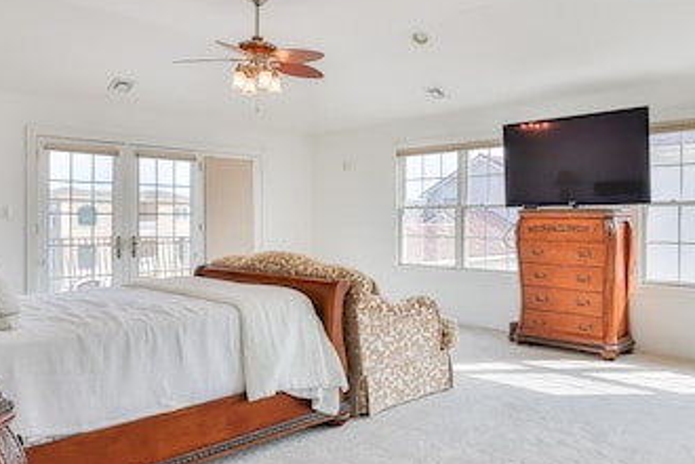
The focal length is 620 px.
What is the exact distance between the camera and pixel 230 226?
24.3ft

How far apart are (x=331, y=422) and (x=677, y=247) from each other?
341 cm

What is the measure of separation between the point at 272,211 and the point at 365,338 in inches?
169

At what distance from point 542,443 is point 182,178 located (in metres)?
5.06

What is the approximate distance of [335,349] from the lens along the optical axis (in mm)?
3574

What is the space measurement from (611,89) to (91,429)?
191 inches

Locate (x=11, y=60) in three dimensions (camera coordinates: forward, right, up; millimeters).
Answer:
(5329, -2779, 1439)

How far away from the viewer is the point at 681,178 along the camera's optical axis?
5.05 metres

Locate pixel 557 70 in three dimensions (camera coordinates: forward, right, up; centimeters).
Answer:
(525, 185, 142)

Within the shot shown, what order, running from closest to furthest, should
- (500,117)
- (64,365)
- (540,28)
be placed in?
(64,365) < (540,28) < (500,117)

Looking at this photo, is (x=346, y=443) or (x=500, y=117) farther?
(x=500, y=117)

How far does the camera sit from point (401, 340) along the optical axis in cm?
394

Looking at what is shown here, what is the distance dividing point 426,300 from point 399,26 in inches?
92.8

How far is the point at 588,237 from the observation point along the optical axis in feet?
16.5

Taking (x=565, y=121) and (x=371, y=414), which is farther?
(x=565, y=121)

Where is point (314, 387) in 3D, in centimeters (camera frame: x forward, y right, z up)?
(343, -17, -85)

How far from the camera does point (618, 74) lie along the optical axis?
16.7 ft

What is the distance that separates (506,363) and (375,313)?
68.9 inches

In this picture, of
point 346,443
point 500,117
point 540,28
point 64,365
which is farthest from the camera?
point 500,117

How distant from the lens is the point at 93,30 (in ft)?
17.0

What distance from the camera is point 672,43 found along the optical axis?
174 inches

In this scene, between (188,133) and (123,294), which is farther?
(188,133)

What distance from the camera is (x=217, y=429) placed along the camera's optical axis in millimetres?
3085
